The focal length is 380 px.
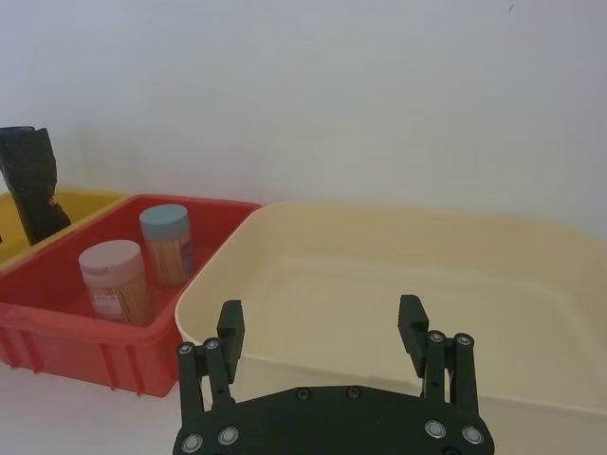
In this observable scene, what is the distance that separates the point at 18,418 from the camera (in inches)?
10.90

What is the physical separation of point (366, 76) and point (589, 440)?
345 millimetres

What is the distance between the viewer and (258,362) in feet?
0.615

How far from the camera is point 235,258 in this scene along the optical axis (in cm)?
37.2

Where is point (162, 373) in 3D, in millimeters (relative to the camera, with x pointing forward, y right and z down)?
(278, -106, 110)

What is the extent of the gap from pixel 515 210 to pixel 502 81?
14.1cm

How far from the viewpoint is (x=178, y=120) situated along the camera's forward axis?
45.6 centimetres

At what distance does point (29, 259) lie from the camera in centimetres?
34.3

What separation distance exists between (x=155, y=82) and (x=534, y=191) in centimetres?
45.1

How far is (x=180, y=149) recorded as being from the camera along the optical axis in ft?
1.544

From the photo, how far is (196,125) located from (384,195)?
241 mm

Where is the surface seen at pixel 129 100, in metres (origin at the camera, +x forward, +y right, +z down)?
(0.459, -0.215, -0.156)

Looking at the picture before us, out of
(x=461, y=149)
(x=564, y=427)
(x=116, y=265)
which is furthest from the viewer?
(x=461, y=149)

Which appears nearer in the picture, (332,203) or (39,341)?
(39,341)

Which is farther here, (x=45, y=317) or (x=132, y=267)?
(x=132, y=267)

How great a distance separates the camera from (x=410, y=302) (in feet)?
0.538

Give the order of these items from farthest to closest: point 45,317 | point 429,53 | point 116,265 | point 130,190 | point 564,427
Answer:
point 130,190 → point 429,53 → point 116,265 → point 45,317 → point 564,427

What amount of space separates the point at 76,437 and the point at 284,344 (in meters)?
0.170

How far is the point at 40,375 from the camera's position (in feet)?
1.023

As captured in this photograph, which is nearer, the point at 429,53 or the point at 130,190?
the point at 429,53

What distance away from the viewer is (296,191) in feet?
1.516

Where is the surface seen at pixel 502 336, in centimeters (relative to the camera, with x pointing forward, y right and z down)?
(35.2, 18.8, 10.4)

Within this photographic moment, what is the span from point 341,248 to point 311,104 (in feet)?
0.562
